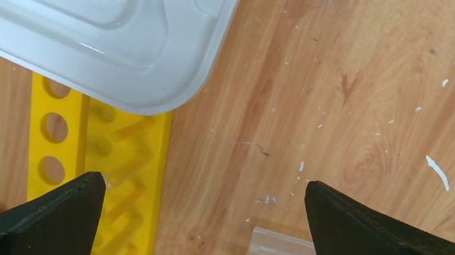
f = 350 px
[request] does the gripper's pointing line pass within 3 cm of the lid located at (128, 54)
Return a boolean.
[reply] False
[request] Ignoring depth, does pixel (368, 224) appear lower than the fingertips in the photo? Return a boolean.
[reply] True
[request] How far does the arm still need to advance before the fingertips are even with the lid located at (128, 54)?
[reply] ~5.2 cm
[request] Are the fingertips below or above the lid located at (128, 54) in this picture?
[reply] Below
